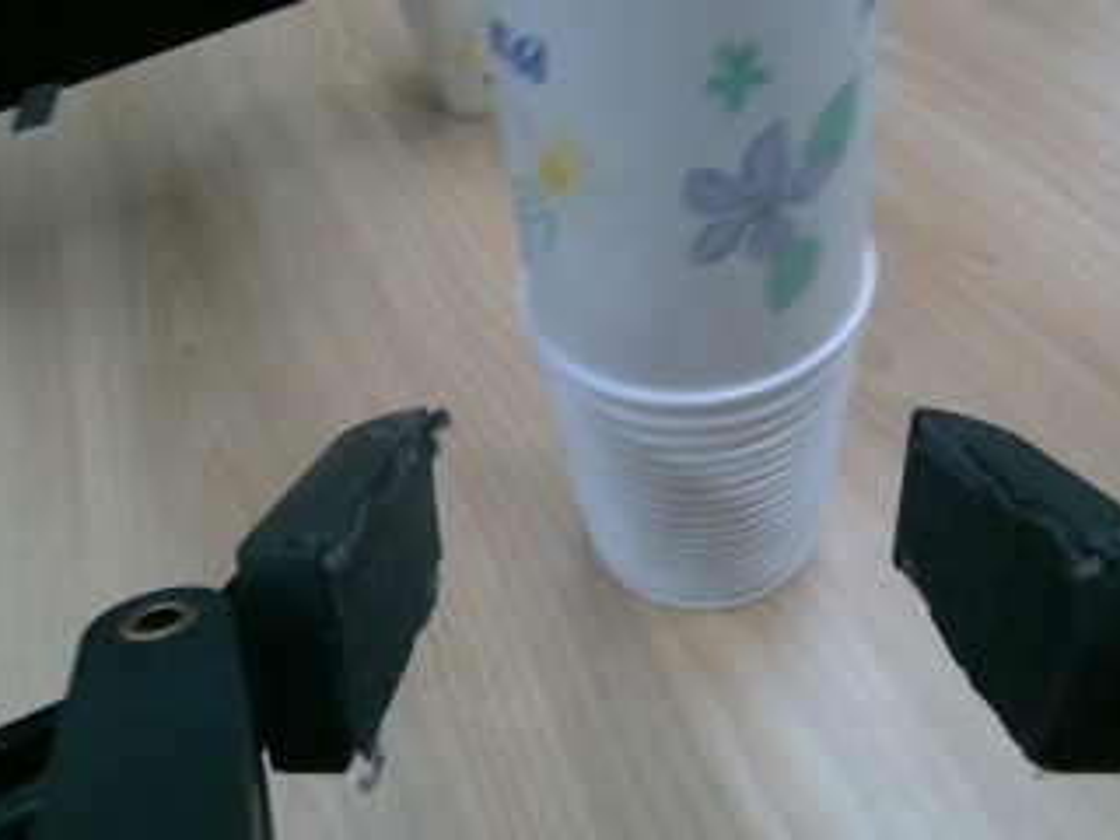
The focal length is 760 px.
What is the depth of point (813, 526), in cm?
21.0
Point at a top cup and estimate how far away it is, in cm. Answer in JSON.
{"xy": [684, 103], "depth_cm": 9.9}
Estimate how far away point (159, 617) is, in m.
0.068
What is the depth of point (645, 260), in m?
0.116
